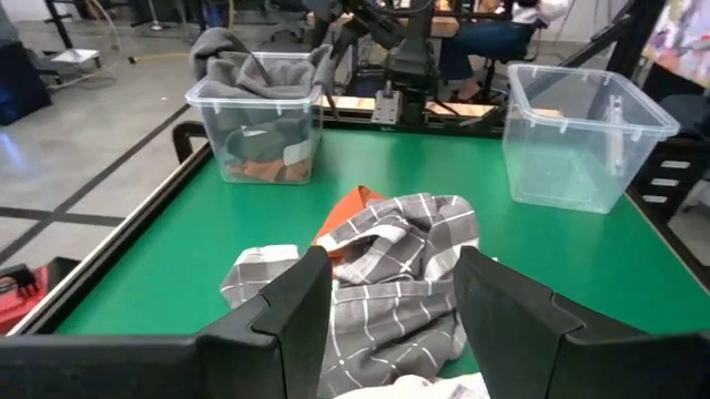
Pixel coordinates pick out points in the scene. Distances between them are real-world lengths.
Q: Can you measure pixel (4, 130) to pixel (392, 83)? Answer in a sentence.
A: The actual distance between pixel (4, 130) and pixel (392, 83) is close to 339.0 cm.
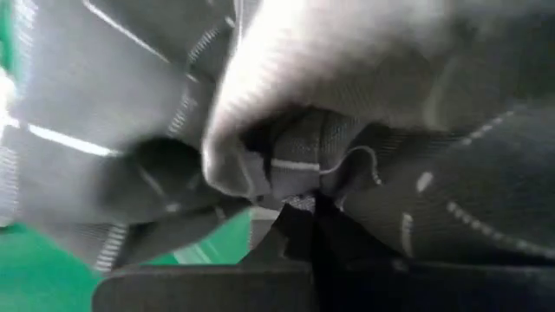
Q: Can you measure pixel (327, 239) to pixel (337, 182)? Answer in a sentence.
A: The actual distance between pixel (327, 239) and pixel (337, 182) is close to 2.6 cm.
